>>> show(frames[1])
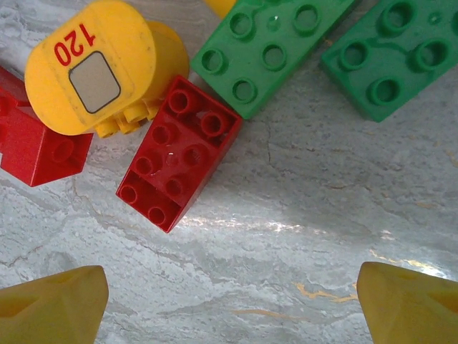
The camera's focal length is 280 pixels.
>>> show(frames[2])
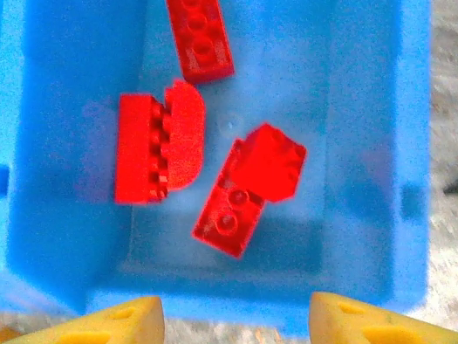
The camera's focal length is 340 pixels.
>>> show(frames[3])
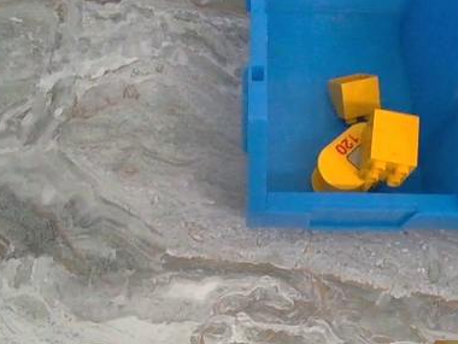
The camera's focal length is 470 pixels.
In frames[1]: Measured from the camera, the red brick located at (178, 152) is 4.6 inches away.
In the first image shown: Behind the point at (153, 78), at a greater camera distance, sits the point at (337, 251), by 1.1 inches.
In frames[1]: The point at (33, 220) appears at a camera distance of 6.9 inches.
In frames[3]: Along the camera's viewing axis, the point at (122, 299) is 13.3 inches out.
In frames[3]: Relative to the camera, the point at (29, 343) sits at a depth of 12.9 inches.
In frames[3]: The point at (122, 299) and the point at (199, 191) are 3.9 inches apart.
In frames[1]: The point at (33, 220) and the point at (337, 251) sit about 7.1 inches from each other.
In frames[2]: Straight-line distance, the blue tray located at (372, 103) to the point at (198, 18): 5.0 inches.
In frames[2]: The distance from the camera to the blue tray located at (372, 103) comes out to 5.4 inches.
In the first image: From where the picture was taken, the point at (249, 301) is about 5.9 inches away.
